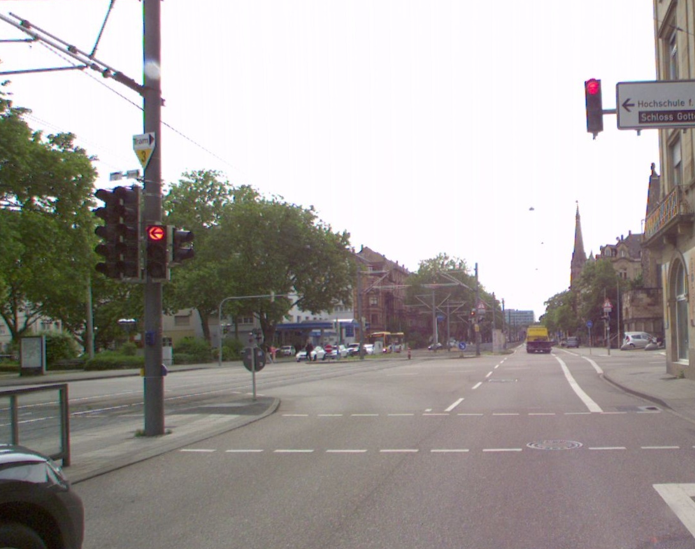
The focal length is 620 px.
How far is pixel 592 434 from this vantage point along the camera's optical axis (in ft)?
27.9

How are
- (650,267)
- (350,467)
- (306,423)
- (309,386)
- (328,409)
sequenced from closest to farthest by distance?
(350,467), (306,423), (328,409), (309,386), (650,267)

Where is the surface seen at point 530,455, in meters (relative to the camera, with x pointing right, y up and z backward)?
(2.23, -2.21, -7.24)

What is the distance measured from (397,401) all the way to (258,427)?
4771 millimetres

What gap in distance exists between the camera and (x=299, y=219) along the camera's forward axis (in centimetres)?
7934

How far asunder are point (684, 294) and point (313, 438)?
13.9m

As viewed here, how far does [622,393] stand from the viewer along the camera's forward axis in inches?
612

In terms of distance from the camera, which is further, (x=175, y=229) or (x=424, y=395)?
(x=424, y=395)

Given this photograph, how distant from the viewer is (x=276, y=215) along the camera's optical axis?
245 ft

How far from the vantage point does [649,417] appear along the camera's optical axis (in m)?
9.91

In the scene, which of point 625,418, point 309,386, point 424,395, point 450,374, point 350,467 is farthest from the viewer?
point 450,374

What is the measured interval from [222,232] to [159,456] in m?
68.5

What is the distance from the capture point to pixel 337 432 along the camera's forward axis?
10.0 m

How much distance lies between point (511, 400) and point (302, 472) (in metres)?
8.31

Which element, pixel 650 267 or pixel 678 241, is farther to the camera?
pixel 650 267

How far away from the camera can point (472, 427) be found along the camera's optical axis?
9.99 meters

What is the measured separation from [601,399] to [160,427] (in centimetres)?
943

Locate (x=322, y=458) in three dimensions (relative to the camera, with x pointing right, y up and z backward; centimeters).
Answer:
(-28, -226, -787)

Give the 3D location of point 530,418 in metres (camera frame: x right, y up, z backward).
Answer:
(3.33, -2.61, -10.83)

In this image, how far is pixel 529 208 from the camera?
36.1 metres

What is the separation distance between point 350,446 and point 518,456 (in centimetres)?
245

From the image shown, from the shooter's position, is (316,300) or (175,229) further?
(316,300)

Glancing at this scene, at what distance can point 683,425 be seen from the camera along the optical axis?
871 centimetres
